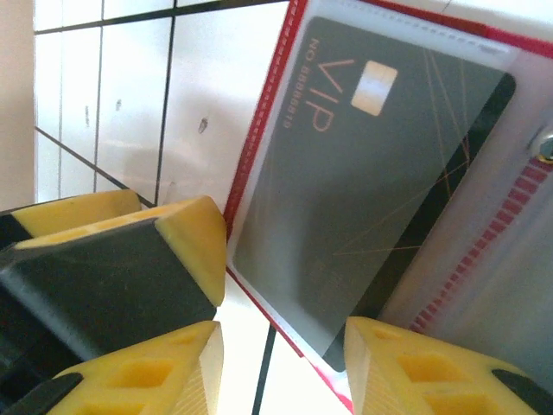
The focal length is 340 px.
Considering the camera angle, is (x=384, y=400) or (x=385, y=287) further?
(x=385, y=287)

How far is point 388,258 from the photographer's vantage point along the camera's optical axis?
0.286ft

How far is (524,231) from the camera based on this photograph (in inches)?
2.66

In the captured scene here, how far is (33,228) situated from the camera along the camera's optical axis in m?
0.17

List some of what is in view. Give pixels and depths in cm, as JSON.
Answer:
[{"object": "card holder", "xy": [259, 129], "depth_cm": 11.7}, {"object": "black VIP credit card", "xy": [372, 173], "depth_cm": 8.8}]

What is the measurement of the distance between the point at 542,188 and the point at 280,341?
0.10m

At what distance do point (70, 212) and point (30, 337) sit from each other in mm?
122

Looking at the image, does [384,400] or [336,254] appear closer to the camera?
[384,400]

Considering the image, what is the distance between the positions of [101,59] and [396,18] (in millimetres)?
223

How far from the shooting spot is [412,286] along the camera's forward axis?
84mm

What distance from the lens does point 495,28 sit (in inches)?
2.80

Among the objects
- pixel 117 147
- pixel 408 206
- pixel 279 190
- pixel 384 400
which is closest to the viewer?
pixel 384 400

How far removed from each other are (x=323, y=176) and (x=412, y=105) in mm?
30

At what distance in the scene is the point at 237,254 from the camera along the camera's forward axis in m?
0.13

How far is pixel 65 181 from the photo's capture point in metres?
0.32

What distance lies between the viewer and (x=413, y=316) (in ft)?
0.28

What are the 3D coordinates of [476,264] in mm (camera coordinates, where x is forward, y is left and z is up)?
(74, -44, -12)

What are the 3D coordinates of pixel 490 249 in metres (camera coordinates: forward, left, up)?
(0.072, -0.045, -0.008)
